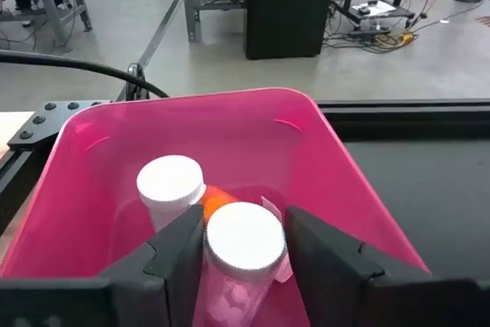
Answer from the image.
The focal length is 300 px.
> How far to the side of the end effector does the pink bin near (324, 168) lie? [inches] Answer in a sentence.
The left/right gap between the gripper fingers and the pink bin near (324, 168) measures 1.5 in right.
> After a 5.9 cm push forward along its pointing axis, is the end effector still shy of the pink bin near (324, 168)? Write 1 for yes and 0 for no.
0
